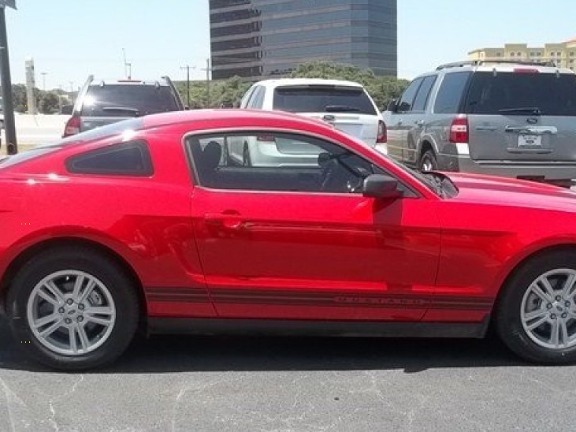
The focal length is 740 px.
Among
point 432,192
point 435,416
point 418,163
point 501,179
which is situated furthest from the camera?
point 418,163

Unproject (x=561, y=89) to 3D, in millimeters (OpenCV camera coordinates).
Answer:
(3474, -1603, 9554)

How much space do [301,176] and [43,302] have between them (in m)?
1.70

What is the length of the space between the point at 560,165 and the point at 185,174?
261 inches

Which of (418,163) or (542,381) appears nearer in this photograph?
(542,381)

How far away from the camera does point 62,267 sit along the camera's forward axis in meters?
4.20

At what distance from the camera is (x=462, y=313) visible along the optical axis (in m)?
4.42

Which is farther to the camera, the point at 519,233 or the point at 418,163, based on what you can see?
the point at 418,163

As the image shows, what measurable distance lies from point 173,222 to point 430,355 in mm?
1837

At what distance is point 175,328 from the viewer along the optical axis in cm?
434

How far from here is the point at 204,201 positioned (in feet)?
14.0

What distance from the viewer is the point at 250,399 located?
3921 mm

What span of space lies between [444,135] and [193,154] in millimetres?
5869

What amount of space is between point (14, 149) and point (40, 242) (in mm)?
10361

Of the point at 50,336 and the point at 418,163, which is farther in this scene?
the point at 418,163

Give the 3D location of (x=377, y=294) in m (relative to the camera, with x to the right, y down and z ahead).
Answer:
(0.53, 0.46, 4.34)

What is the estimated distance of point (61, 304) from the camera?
425cm

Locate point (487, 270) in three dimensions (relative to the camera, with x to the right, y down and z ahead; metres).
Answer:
(1.18, 0.32, 4.37)

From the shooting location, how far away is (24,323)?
4.23 metres

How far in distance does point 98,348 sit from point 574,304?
288 cm

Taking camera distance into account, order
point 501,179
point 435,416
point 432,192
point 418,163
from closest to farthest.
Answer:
point 435,416, point 432,192, point 501,179, point 418,163

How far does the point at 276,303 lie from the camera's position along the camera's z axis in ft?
14.1

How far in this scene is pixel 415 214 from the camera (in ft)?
14.2
